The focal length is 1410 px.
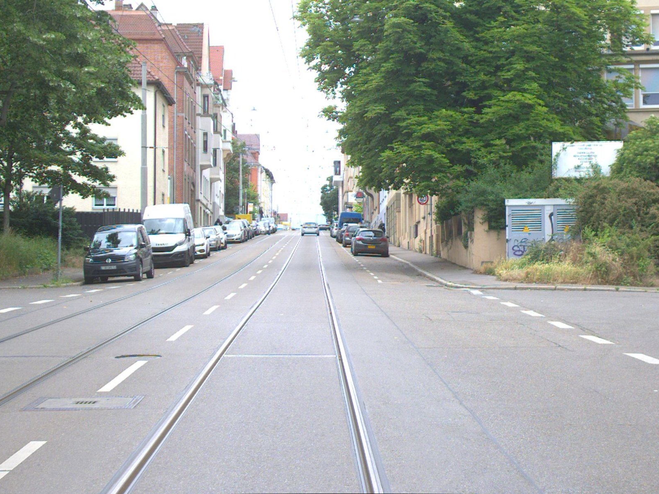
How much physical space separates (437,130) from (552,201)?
20.3 feet

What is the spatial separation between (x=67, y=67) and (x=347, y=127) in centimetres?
2298

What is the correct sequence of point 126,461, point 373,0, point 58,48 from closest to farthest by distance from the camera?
point 126,461, point 58,48, point 373,0

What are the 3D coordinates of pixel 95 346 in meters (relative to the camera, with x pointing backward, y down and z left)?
(-18.19, 1.27, 3.02)

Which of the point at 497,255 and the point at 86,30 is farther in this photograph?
the point at 497,255

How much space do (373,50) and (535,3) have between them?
7705mm

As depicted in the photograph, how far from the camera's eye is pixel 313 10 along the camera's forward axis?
56.8m

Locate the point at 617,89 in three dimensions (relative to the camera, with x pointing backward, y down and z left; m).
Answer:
(-52.99, -5.91, -10.83)

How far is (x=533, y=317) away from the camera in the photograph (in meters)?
25.5

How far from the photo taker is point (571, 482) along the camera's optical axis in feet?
28.9

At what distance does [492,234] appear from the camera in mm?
48837

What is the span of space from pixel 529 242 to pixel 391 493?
38.5 meters

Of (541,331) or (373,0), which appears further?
(373,0)

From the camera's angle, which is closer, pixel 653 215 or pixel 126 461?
pixel 126 461

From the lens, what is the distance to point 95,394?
42.6 ft

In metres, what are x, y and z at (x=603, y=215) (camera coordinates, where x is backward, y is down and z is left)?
(-44.28, -1.00, -8.61)

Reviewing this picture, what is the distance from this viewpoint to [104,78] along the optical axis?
4077 centimetres

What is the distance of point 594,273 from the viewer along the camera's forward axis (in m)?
40.3

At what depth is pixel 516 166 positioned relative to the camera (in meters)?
50.3

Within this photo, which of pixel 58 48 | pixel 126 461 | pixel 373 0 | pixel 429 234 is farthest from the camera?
pixel 429 234

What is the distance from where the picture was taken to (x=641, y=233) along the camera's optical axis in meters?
42.5

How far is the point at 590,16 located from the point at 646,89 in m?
11.9

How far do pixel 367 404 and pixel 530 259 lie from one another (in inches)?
1233
